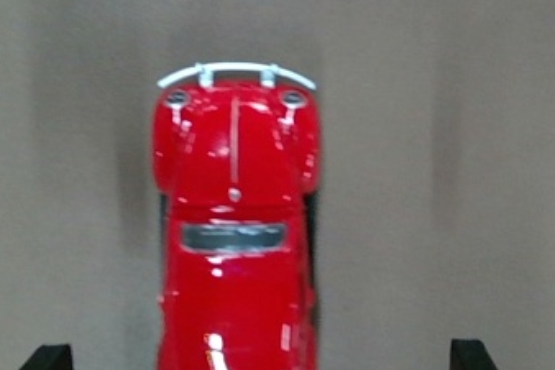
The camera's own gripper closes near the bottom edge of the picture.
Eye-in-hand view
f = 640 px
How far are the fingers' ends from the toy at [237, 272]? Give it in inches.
0.9in, roughly.
